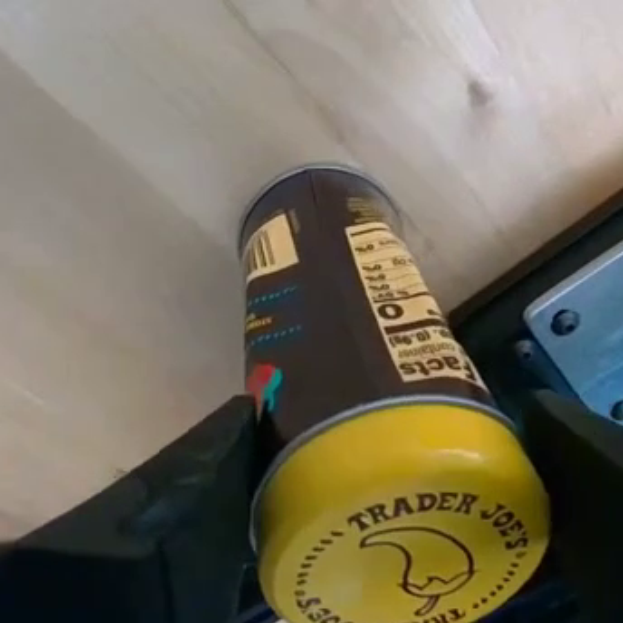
If the grey bracket started tipping sideways toward the yellow lid, which side of the grey bracket, right or left as the camera sees it, would need a brace?
Options: right | left
Answer: left
If something moved straight from the lens to each object at the same pace, which trip, to the yellow lid or the grey bracket, would be slower?
Options: the yellow lid | the grey bracket
Answer: the grey bracket
If the camera were rotated 180 degrees about its viewing axis, would the grey bracket appear to the left of the gripper?
Options: yes | no
Answer: yes
If this were one lens of a stereo pair, which would show the smaller disparity between left and right images: the yellow lid or the grey bracket?
Options: the yellow lid | the grey bracket
Answer: the grey bracket
In a top-to-bottom list of what's in the photo, would the grey bracket be placed after the yellow lid?
Options: no | yes
Answer: no
